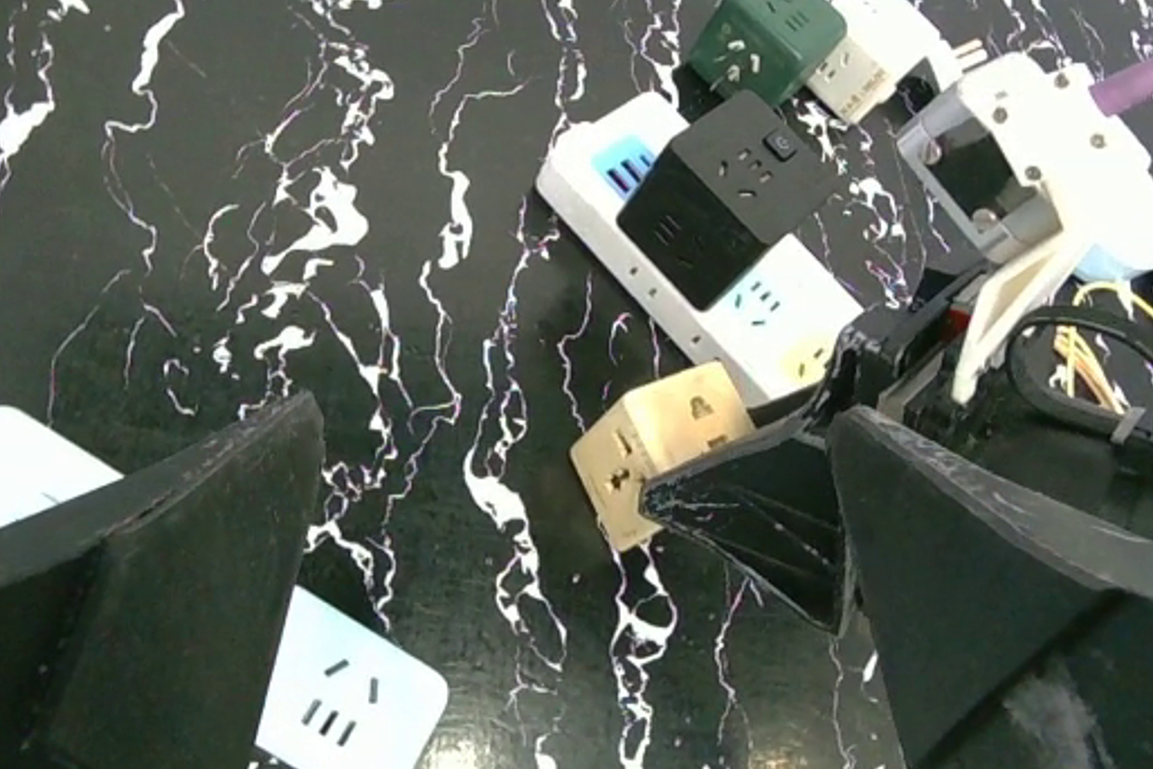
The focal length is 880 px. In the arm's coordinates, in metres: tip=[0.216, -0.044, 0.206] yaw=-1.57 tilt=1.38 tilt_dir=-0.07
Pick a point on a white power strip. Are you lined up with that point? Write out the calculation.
White power strip: at (774, 329)
Spot straight below the gripper: (397, 611)
Error right in the image ≈ 0.150 m
Error up in the image ≈ 0.127 m
Image right, in the arm's axes = (cos(yaw), sin(yaw)) = (cos(-1.57), sin(-1.57)) = (0.001, -1.000)
Image up, in the arm's axes = (-sin(yaw), cos(yaw)) = (1.000, 0.001)
Move = error right × image right + error up × image up = 0.150 × (0.001, -1.000) + 0.127 × (1.000, 0.001) = (0.127, -0.150) m
Target = tip + move = (0.216, -0.044) + (0.127, -0.150) = (0.343, -0.194) m
Distance to move = √(0.127² + (-0.150)²) = 0.197 m
Lined up (within 0.02 m)? 0.197 ≥ 0.02, so no
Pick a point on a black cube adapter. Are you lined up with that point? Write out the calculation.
Black cube adapter: at (733, 183)
Spot straight below the gripper: (397, 611)
Error right in the image ≈ 0.101 m
Error up in the image ≈ 0.155 m
Image right, in the arm's axes = (cos(yaw), sin(yaw)) = (cos(-1.57), sin(-1.57)) = (0.001, -1.000)
Image up, in the arm's axes = (-sin(yaw), cos(yaw)) = (1.000, 0.001)
Move = error right × image right + error up × image up = 0.101 × (0.001, -1.000) + 0.155 × (1.000, 0.001) = (0.155, -0.101) m
Target = tip + move = (0.216, -0.044) + (0.155, -0.101) = (0.371, -0.145) m
Distance to move = √(0.155² + (-0.101)²) = 0.185 m
Lined up (within 0.02 m)? 0.185 ≥ 0.02, so no
